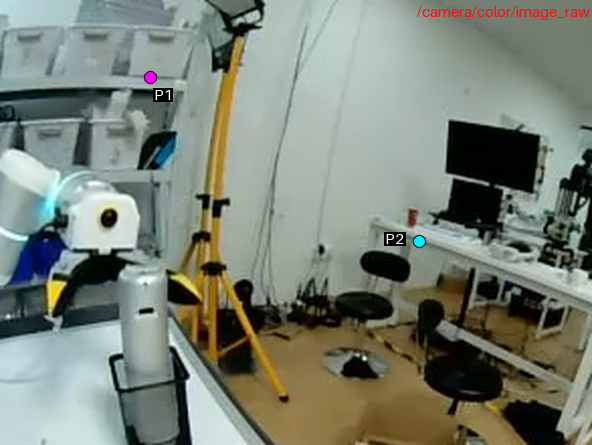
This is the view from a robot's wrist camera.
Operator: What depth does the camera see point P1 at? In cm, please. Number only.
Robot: 180
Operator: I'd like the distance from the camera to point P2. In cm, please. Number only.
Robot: 208
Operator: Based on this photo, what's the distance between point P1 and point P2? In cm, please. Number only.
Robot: 154
